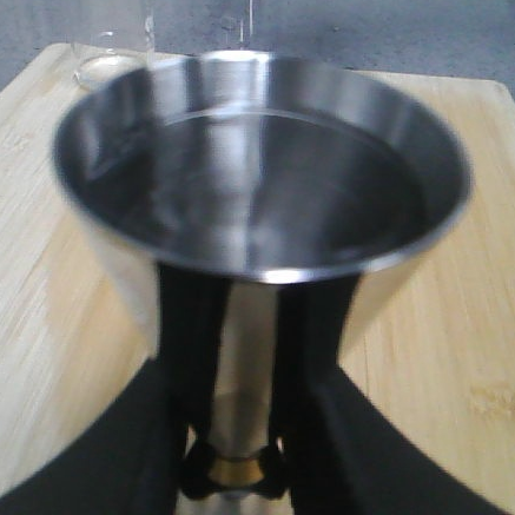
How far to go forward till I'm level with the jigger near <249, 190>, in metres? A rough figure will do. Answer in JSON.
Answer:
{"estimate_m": 0.01}
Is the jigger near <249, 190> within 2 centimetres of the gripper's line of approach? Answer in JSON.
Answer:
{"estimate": false}
